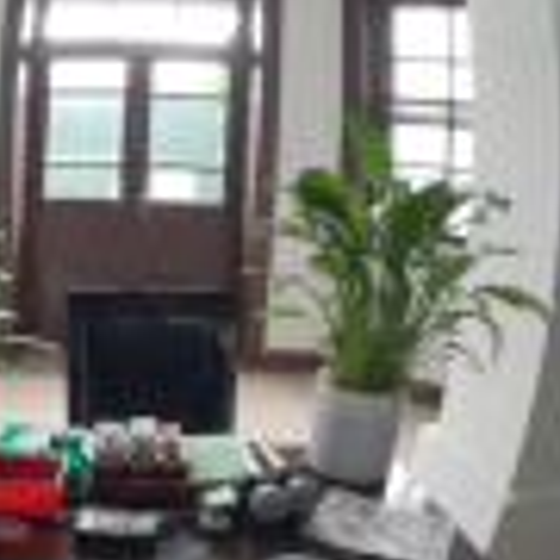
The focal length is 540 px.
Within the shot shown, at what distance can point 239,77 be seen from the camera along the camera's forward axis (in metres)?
3.784

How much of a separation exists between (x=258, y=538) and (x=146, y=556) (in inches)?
6.09

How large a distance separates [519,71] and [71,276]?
11.086ft

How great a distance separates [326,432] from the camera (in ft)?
2.748

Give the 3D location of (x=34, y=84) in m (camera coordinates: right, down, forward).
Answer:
(-1.683, -1.495, 3.485)

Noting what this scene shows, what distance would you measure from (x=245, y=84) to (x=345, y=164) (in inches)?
36.52

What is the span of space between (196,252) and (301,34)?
1.783 m

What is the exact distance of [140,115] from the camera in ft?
12.287

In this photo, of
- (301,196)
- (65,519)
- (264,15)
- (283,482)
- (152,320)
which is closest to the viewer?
(65,519)

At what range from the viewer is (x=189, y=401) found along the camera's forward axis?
3.998ft

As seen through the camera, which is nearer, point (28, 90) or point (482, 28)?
point (482, 28)

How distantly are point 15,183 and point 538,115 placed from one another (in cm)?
325.8

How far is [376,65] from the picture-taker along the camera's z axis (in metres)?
3.660

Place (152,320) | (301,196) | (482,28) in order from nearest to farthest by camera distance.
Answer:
(301,196) → (152,320) → (482,28)

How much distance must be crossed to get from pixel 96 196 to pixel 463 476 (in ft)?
10.443

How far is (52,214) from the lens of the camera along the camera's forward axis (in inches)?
147.39

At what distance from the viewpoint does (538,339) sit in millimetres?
1331

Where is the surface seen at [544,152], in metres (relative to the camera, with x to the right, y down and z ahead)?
(0.723, -0.364, 1.306)

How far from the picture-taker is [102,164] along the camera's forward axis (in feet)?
12.382

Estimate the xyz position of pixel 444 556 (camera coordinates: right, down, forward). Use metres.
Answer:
(0.241, 0.357, 0.646)

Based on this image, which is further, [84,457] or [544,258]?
[544,258]

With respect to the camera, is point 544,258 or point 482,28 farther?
point 482,28

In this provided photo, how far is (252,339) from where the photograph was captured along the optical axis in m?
3.791
